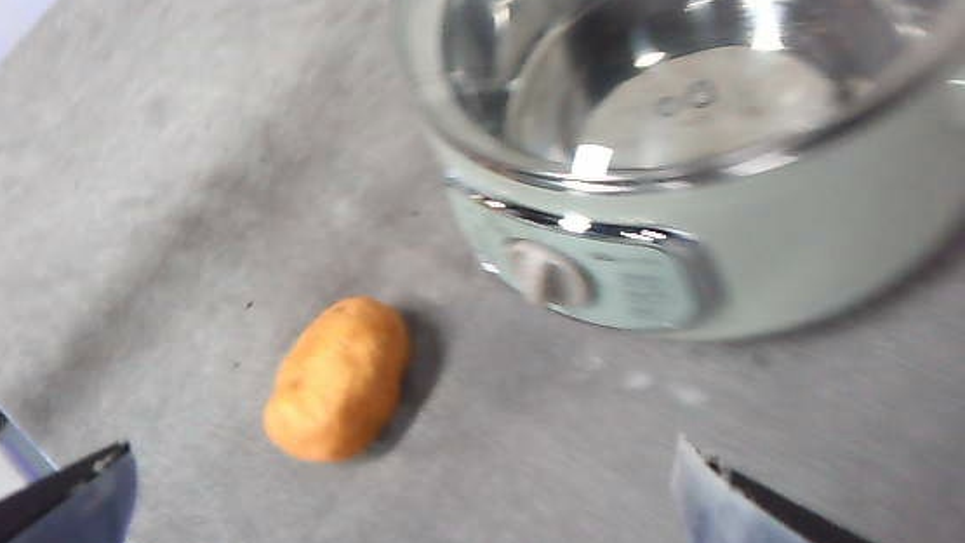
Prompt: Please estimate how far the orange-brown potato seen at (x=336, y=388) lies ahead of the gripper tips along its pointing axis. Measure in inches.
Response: 9.0 in ahead.

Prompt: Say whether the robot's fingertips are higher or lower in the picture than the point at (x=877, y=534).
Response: The robot's fingertips are higher in the picture.

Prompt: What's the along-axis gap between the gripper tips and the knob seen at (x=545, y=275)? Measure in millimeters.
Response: 185 mm along the approach axis.

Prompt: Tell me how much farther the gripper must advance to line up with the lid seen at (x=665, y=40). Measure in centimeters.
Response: 33.8 cm along the approach axis.

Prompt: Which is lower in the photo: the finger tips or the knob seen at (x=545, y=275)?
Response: The finger tips are lower in the photo.

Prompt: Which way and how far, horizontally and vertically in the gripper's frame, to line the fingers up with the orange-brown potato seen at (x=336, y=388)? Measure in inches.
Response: The gripper should go 1.6 in left and 4.0 in down.

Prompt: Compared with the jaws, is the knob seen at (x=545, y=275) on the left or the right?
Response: For the knob seen at (x=545, y=275), it's right.

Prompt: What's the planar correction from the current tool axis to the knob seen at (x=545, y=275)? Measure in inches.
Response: The alignment correction needed for the knob seen at (x=545, y=275) in the end effector's frame is 2.0 in right and 1.1 in down.

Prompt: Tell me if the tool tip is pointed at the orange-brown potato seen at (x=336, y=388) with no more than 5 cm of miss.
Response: no

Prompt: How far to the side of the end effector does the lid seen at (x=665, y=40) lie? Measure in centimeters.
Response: About 13.3 cm right, I think.

